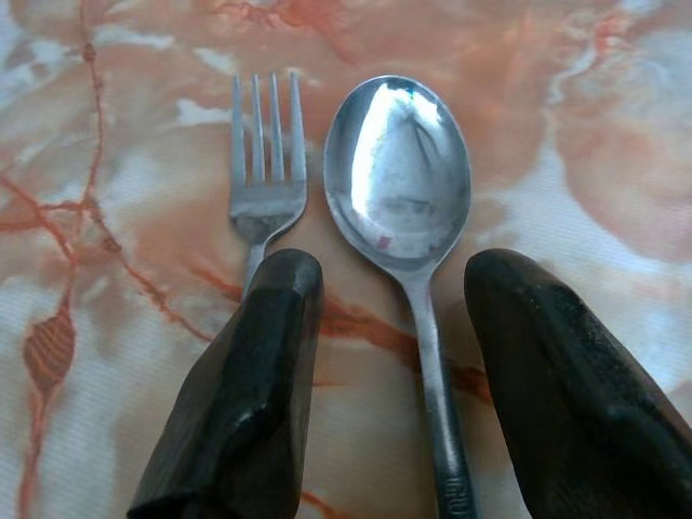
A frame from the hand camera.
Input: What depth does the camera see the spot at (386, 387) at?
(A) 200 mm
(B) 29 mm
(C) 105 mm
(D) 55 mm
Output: (C)
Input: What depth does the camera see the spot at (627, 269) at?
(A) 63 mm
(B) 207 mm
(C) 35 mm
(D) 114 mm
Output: (D)
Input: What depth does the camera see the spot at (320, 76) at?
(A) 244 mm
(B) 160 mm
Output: (B)
